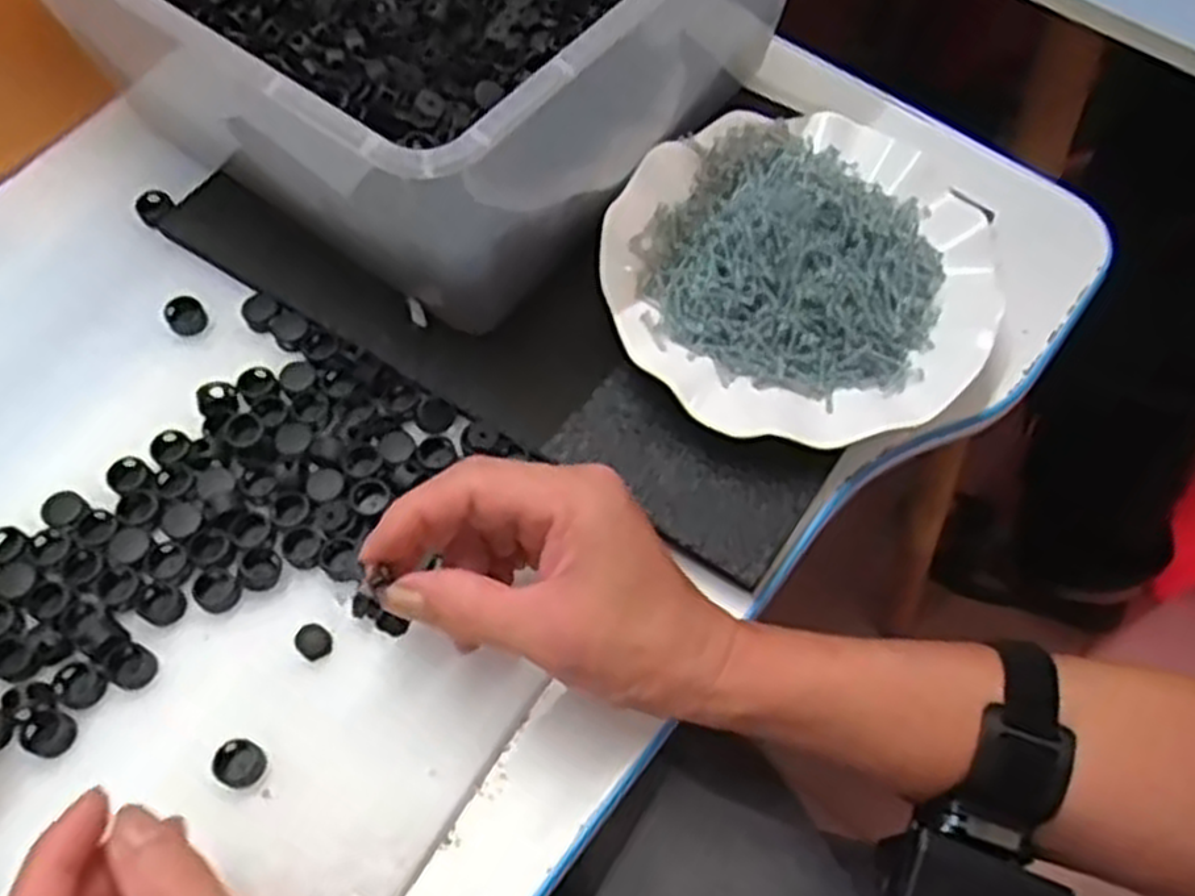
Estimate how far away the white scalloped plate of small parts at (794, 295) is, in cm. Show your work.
Opposite edges: (598, 274), (998, 274)
Actual span ~ 18.5 cm
Span in the image = 998 - 598 = 400 px
Focal length ~ 1010 px
Distance = focal length * actual span / span in the image = 1010 * 18.5 / 400 = 46.7 cm
